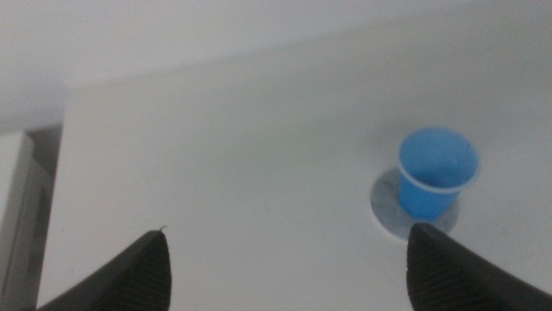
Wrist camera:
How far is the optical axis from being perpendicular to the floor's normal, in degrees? 52°
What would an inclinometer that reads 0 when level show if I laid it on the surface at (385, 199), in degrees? 4°
